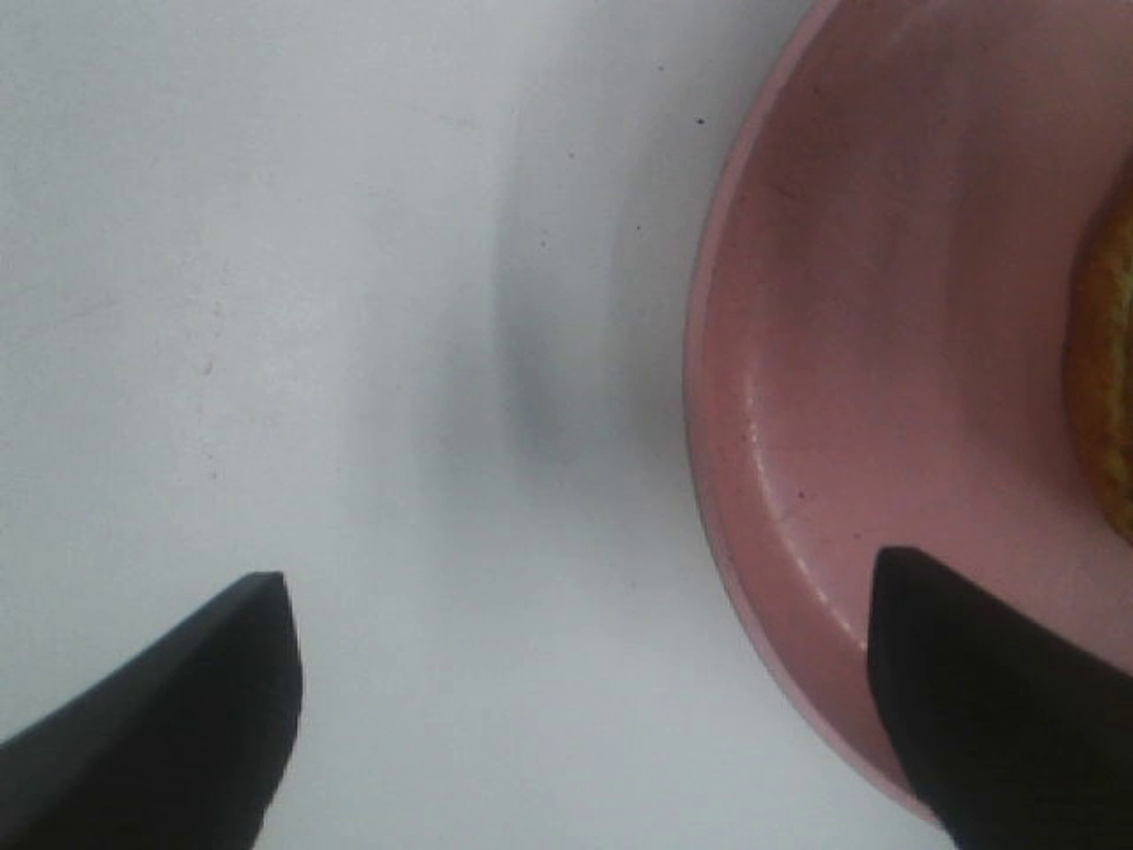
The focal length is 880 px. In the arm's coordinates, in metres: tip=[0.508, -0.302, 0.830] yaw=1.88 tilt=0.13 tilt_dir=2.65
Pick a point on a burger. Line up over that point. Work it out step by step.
Burger: pixel (1110, 363)
Spot straight below the gripper: (545, 471)
Offset right in the picture ≈ 0.105 m
Offset up in the picture ≈ 0.029 m
Picture right, in the arm's axes = (cos(yaw), sin(yaw)) = (cos(1.88), sin(1.88)) = (-0.304, 0.953)
Picture up, in the arm's axes = (-sin(yaw), cos(yaw)) = (-0.953, -0.304)
Move = offset right × picture right + offset up × picture up = 0.105 × (-0.304, 0.953) + 0.029 × (-0.953, -0.304) = (-0.060, 0.091) m
Target = tip + move = (0.508, -0.302) + (-0.060, 0.091) = (0.448, -0.211) m
Length of the move = √((-0.060)² + 0.091²) = 0.109 m
Already lined up (within 0.02 m)? 0.109 ≥ 0.02, so no
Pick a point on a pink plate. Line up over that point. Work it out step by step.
Pink plate: pixel (832, 408)
Spot straight below the gripper: (545, 471)
Offset right in the picture ≈ 0.061 m
Offset up in the picture ≈ 0.015 m
Picture right, in the arm's axes = (cos(yaw), sin(yaw)) = (cos(1.88), sin(1.88)) = (-0.304, 0.953)
Picture up, in the arm's axes = (-sin(yaw), cos(yaw)) = (-0.953, -0.304)
Move = offset right × picture right + offset up × picture up = 0.061 × (-0.304, 0.953) + 0.015 × (-0.953, -0.304) = (-0.033, 0.054) m
Target = tip + move = (0.508, -0.302) + (-0.033, 0.054) = (0.475, -0.248) m
Length of the move = √((-0.033)² + 0.054²) = 0.063 m
Already lined up (within 0.02 m)? 0.063 ≥ 0.02, so no
